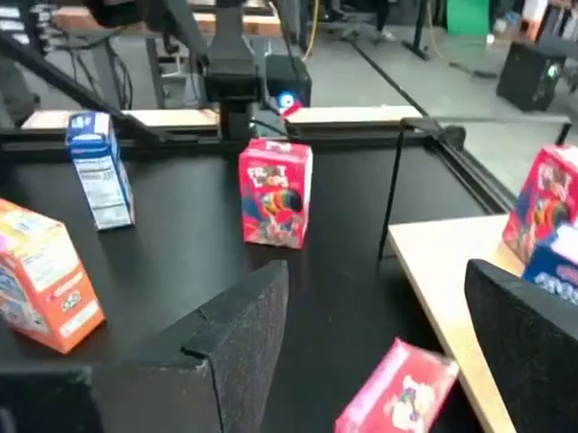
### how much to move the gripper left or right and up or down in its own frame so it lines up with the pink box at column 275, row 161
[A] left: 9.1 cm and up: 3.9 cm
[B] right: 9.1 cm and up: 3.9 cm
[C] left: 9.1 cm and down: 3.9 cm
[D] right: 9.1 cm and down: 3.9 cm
[C] left: 9.1 cm and down: 3.9 cm

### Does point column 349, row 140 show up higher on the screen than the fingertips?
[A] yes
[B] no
[A] yes

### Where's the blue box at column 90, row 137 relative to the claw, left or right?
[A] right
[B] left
[B] left

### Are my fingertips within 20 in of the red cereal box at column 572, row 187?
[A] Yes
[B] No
[A] Yes

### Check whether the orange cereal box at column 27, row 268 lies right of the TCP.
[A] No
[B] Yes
[A] No

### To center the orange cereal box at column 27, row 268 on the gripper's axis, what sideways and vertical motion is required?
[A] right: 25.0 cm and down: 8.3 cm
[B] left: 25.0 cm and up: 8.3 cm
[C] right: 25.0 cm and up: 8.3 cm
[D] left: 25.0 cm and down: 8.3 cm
[D] left: 25.0 cm and down: 8.3 cm

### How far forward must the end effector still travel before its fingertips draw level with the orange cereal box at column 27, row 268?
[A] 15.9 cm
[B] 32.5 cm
[A] 15.9 cm

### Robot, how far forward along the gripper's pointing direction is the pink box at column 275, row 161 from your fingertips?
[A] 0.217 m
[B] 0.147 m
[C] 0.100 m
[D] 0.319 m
[D] 0.319 m

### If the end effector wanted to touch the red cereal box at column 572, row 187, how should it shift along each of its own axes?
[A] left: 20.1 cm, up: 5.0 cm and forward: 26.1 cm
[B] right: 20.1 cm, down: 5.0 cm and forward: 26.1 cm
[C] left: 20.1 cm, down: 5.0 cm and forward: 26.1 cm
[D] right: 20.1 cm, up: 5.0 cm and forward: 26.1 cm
[B] right: 20.1 cm, down: 5.0 cm and forward: 26.1 cm

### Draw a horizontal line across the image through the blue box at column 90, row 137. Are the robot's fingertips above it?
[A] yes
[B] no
[B] no

